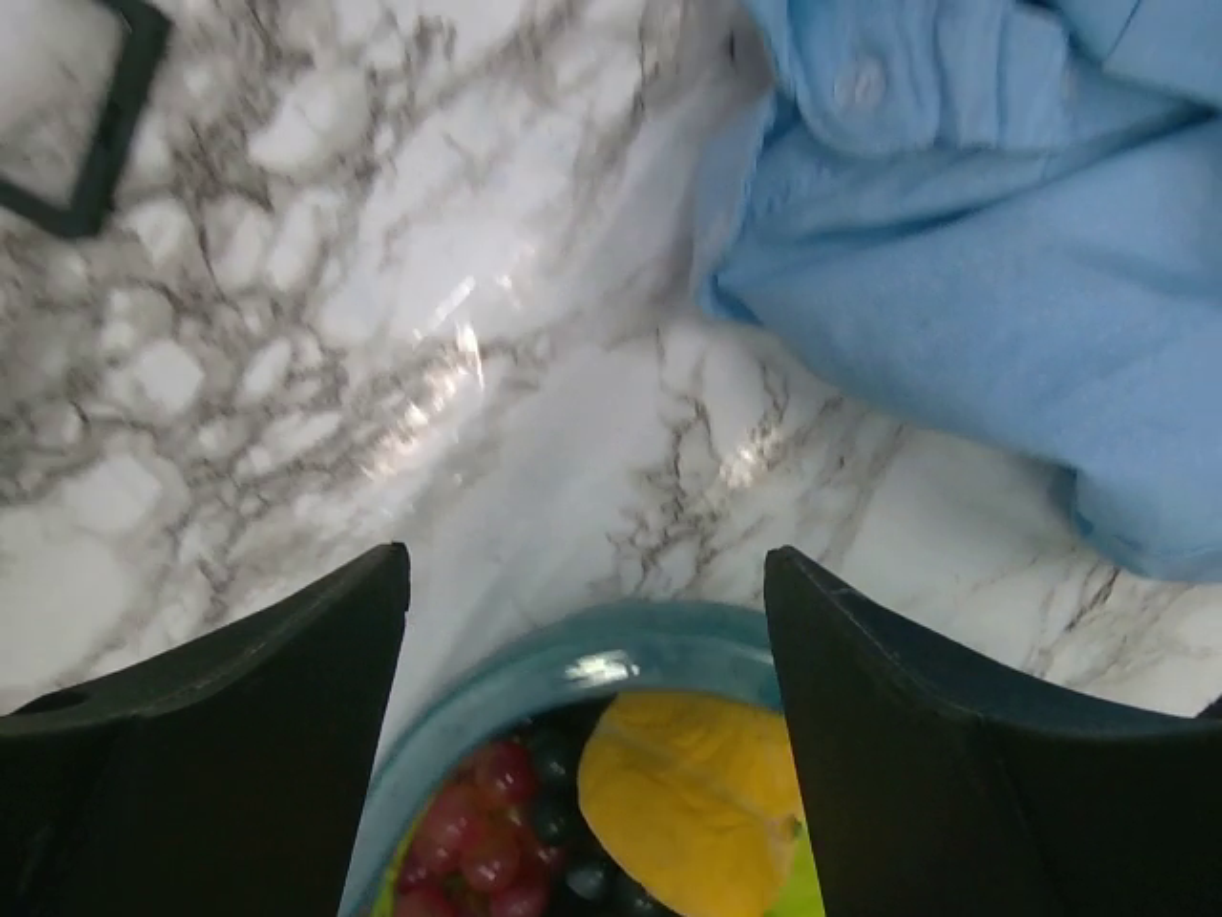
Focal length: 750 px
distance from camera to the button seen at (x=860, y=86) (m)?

around 0.172m

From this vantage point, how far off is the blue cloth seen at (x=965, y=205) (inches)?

around 7.5in

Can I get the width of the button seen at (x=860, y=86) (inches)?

around 0.5in

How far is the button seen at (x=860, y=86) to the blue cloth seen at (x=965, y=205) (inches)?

around 1.7in

